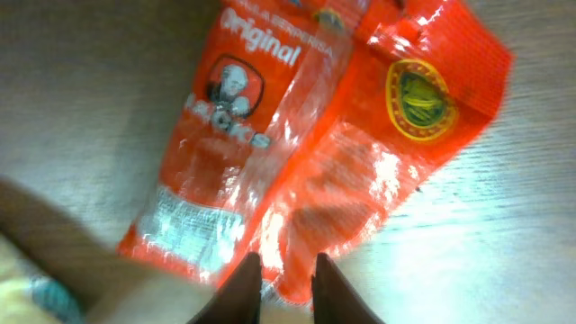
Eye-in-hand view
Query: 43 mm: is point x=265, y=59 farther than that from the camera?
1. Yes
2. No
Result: 1
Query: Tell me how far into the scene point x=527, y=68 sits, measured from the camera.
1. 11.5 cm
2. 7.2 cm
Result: 1
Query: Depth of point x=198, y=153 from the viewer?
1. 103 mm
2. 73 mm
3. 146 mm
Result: 1
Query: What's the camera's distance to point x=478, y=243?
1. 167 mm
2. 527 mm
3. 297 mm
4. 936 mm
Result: 1
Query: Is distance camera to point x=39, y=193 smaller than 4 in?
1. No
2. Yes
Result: 1
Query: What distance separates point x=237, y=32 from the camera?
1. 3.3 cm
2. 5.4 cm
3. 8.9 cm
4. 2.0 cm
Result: 3
